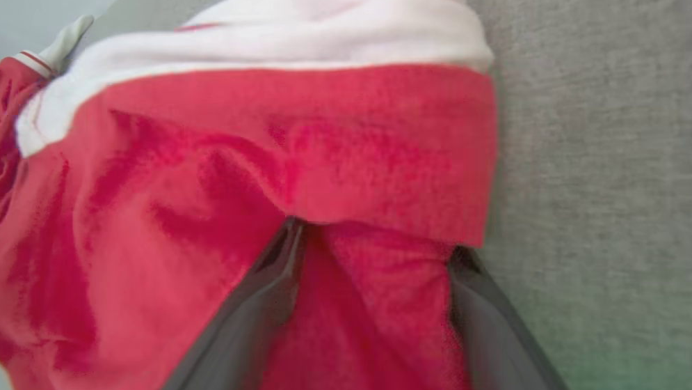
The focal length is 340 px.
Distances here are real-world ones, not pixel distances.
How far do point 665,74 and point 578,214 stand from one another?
36 mm

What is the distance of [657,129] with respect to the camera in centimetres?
6.7

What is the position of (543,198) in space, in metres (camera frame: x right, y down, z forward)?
(0.047, 0.001, 0.079)

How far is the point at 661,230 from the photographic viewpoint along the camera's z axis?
2.57 inches

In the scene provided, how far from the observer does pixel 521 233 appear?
0.269 feet

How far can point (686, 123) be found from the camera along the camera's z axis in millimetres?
64

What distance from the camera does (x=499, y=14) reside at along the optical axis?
8.9cm

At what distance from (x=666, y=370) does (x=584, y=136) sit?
5.1cm

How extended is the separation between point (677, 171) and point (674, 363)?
0.04 metres

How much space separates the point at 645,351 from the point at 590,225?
0.03 meters

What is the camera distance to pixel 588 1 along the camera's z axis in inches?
3.00

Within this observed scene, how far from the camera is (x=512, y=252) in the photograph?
83 millimetres

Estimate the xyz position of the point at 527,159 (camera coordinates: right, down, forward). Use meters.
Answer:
(0.045, -0.009, 0.082)

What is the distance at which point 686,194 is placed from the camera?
63 mm

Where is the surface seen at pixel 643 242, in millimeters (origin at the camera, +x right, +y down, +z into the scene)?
(63, 10, 67)

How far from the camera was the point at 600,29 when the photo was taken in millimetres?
74

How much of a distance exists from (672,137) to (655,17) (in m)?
0.03

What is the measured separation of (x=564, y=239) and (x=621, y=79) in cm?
3.9
